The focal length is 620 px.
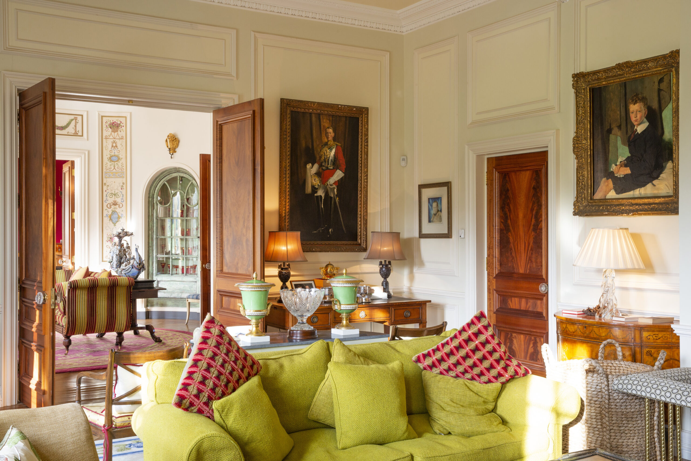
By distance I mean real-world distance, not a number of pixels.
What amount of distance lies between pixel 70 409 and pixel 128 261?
6598 mm

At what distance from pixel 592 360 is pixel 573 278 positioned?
1.50m

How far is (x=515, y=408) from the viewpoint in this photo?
3.13 metres

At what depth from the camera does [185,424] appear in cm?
235

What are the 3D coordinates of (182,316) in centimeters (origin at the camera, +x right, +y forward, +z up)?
(-261, 984, -138)

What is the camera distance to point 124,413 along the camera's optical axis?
3182mm

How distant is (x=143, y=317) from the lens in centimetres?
989

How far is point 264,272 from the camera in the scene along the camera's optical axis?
5.28 m

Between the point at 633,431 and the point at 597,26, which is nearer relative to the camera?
the point at 633,431

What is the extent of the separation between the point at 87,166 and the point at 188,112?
1836 mm

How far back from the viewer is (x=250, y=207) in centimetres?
529

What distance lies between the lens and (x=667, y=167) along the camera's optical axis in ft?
14.5

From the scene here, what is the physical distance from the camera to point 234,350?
9.12ft

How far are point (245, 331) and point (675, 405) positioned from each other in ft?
8.05

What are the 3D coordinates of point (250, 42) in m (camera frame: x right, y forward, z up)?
(-0.90, 5.84, 1.78)

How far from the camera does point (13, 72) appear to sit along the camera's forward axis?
16.1ft

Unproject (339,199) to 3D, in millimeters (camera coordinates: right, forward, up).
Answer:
(-64, 6246, 317)

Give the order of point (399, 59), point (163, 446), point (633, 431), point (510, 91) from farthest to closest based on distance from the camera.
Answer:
point (399, 59)
point (510, 91)
point (633, 431)
point (163, 446)

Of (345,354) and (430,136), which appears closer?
(345,354)

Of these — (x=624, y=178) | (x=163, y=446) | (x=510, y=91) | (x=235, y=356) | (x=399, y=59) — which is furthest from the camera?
(x=399, y=59)

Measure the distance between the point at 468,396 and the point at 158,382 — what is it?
1.51 m

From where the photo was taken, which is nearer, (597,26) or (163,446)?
(163,446)

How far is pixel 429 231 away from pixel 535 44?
6.72ft
